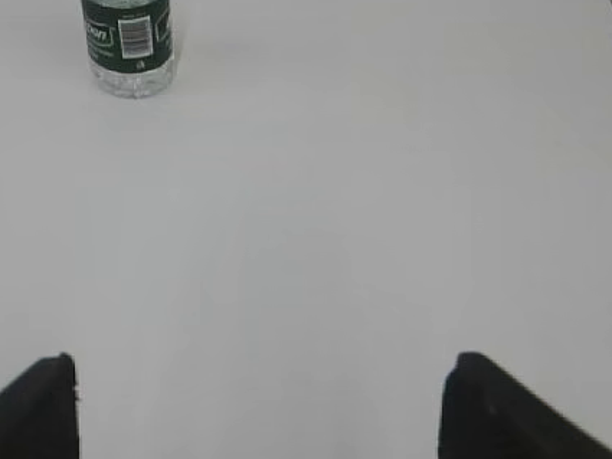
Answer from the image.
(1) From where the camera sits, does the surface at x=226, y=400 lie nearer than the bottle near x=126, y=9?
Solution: Yep
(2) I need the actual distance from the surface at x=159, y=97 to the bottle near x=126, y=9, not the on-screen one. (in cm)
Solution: Roughly 6.9 cm
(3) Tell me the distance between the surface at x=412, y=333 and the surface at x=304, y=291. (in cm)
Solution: Roughly 6.1 cm
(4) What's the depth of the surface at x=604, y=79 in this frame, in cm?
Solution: Roughly 52.2 cm
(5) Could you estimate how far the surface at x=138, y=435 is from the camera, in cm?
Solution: Roughly 32.4 cm
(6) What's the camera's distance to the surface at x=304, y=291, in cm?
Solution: Roughly 38.3 cm
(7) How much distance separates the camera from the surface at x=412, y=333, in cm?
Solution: Roughly 37.4 cm
